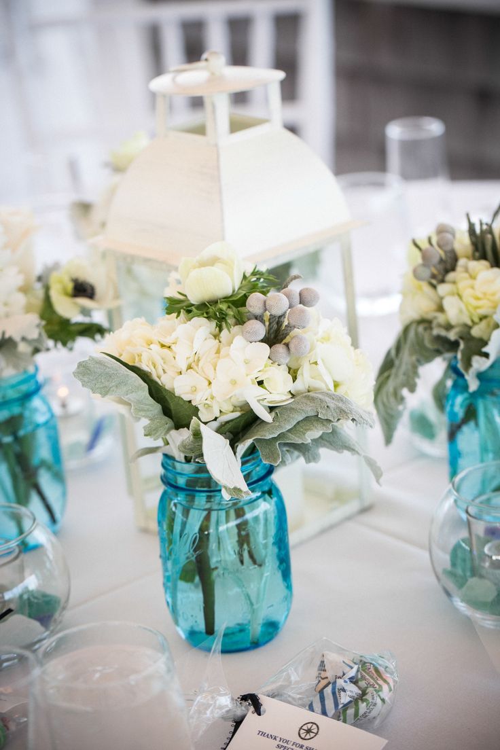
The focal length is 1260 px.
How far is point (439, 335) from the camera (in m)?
0.944
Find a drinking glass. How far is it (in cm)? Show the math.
Location: (375, 240)
Opposite edges: (375, 172), (375, 314)
Size in the image = 314 − 172 = 142 px
True size ≈ 13.9 cm
Depth = focal length × true size / size in the image = 1260 × 13.9 / 142 = 123.3 cm
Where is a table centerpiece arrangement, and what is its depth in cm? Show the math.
Location: (231, 431)
Opposite edges: (228, 650), (234, 251)
Size in the image = √((234 − 228)² + (650 − 251)²) = 399 px
True size ≈ 25.0 cm
Depth = focal length × true size / size in the image = 1260 × 25.0 / 399 = 78.9 cm
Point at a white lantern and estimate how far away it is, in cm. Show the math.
Location: (236, 210)
Opposite edges: (209, 52), (291, 536)
Size in the image = √((291 − 209)² + (536 − 52)²) = 491 px
True size ≈ 36.4 cm
Depth = focal length × true size / size in the image = 1260 × 36.4 / 491 = 93.4 cm
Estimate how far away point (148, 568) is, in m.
0.965
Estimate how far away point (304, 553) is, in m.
0.965
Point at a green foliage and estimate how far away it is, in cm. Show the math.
Location: (309, 429)
Opposite edges: (241, 438), (371, 421)
Size in the image = √((371 − 241)² + (438 − 421)²) = 131 px
True size ≈ 8.1 cm
Depth = focal length × true size / size in the image = 1260 × 8.1 / 131 = 77.9 cm
